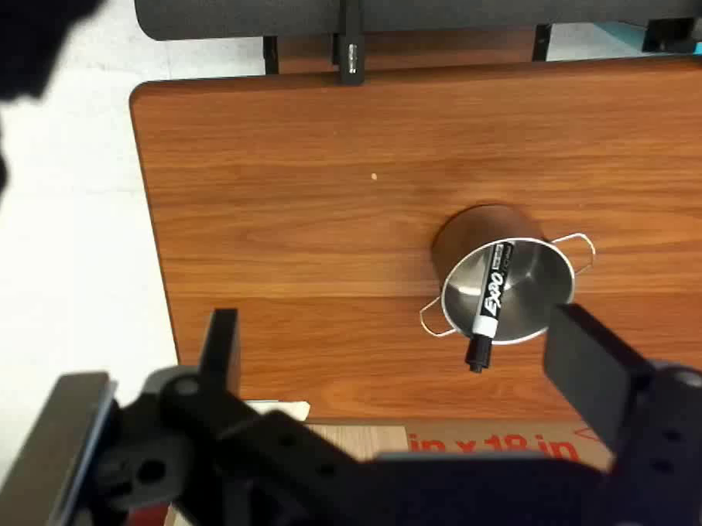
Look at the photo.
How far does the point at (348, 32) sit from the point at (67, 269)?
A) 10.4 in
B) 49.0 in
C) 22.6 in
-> B) 49.0 in
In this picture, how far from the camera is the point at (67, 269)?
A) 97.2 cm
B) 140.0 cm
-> B) 140.0 cm
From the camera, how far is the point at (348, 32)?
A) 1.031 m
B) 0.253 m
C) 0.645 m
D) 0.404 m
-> D) 0.404 m
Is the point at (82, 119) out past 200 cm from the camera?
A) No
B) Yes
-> A) No
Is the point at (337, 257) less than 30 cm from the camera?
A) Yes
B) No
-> B) No
